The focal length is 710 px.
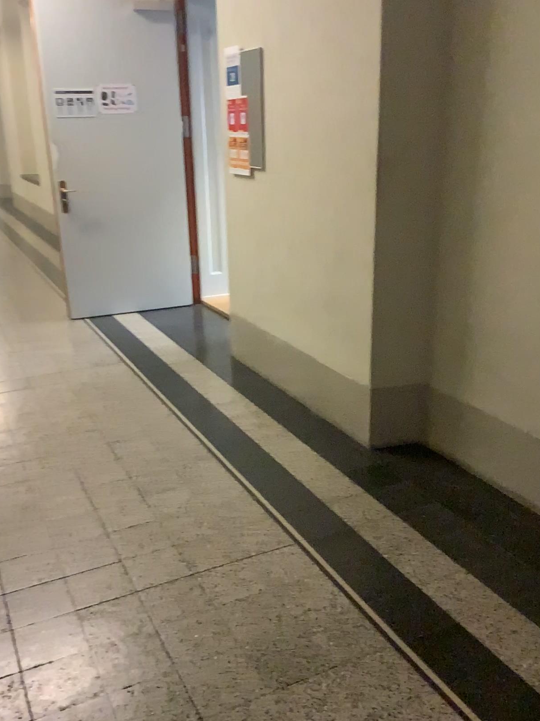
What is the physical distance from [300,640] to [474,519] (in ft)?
3.14

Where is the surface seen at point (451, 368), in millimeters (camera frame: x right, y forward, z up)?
(798, 3146, -37)

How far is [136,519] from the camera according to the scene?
2799mm

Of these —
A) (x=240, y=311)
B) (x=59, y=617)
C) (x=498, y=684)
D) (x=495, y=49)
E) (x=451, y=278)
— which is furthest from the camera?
(x=240, y=311)

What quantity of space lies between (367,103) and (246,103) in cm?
120

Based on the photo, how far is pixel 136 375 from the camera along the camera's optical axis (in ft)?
14.5

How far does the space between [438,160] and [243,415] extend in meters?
1.60

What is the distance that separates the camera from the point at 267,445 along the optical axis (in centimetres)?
341

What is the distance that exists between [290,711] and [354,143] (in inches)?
87.5

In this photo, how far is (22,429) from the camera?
3.65m

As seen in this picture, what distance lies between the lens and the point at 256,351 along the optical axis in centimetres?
438

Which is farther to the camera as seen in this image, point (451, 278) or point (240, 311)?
point (240, 311)

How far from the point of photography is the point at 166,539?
2.67 m

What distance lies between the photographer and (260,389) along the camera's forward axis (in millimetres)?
4144

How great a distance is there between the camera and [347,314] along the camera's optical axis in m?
3.35

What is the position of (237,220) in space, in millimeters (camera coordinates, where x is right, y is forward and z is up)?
(-198, 4254, 831)

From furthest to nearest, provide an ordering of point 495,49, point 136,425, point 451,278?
point 136,425 → point 451,278 → point 495,49

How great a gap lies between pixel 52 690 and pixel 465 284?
84.0 inches

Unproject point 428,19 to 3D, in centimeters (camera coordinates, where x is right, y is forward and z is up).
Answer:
(63, 284, 135)

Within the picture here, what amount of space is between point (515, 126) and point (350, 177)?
0.76m

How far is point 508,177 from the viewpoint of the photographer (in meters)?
2.66

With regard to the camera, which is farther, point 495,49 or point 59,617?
point 495,49

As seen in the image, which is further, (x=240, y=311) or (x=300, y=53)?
(x=240, y=311)
